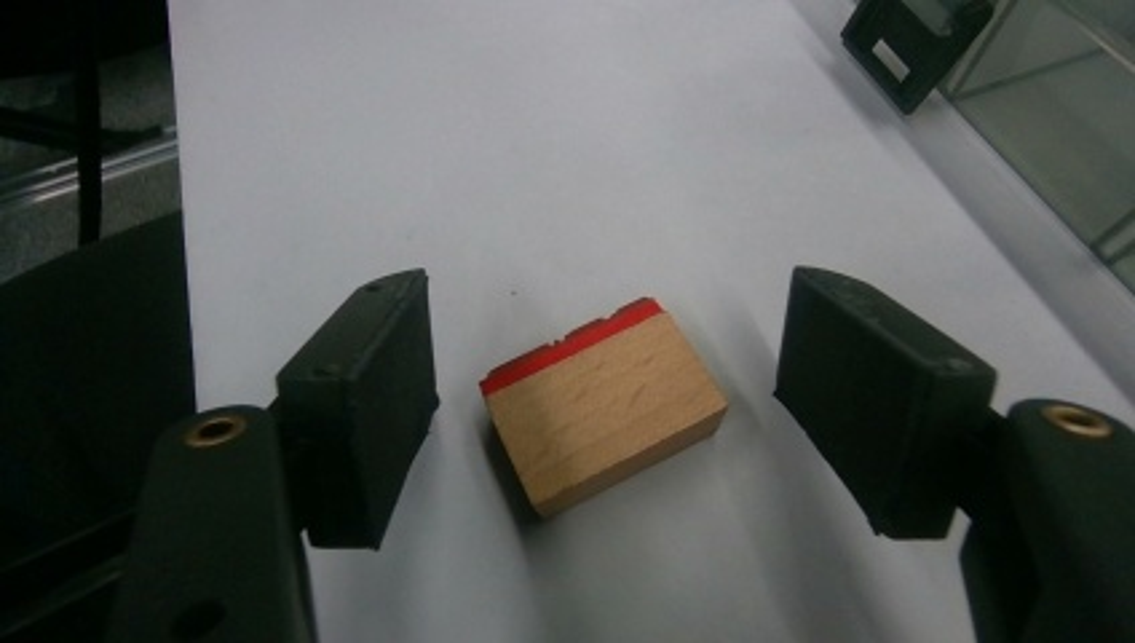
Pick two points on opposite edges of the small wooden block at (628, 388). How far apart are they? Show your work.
True size ≈ 3.5 cm
Edges: (503, 451), (697, 354)
Apparent size = sqrt((697 - 503)^2 + (451 - 354)^2) = 217 px
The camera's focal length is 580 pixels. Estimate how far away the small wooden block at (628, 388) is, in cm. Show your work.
Depth = focal length * true size / apparent size = 580 * 3.5 / 217 = 9.4 cm
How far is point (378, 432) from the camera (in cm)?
7.4
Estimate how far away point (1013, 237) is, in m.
0.118
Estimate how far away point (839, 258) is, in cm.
12.0
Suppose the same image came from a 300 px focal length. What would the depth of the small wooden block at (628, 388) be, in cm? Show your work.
Depth = focal length * true size / apparent size = 300 * 3.5 / 217 = 4.8 cm
